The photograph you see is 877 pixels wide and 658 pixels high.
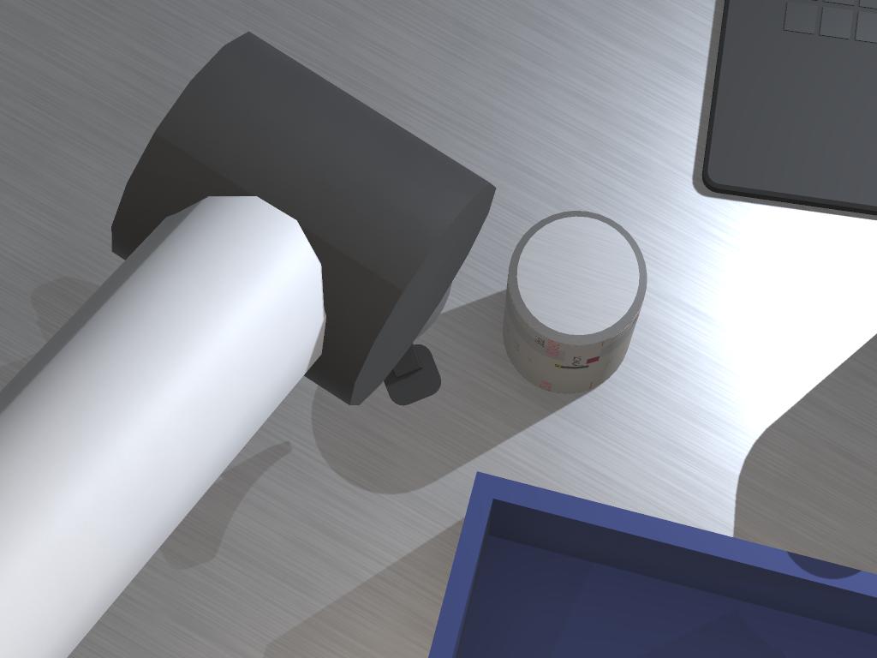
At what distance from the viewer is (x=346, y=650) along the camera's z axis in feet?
4.213

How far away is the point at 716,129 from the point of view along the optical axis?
4.374ft

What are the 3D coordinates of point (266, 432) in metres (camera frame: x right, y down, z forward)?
(-0.089, 0.053, 1.309)

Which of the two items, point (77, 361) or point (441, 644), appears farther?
point (441, 644)

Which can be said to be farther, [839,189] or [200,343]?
[839,189]

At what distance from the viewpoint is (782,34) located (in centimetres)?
134.5

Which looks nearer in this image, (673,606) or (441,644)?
(441,644)

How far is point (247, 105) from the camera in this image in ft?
3.109

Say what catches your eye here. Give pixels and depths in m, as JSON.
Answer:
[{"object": "can", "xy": [572, 301], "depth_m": 1.199}]

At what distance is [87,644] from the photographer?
50.58 inches

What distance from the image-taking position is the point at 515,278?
1.203 m

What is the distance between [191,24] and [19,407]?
529mm

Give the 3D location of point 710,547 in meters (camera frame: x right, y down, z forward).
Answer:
(0.126, 0.101, 1.175)

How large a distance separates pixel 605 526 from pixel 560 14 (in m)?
0.318

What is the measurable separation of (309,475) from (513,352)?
0.123 meters

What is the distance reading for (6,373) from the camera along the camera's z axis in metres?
1.316

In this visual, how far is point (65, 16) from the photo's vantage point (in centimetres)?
136.0

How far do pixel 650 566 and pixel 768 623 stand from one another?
7.5 centimetres
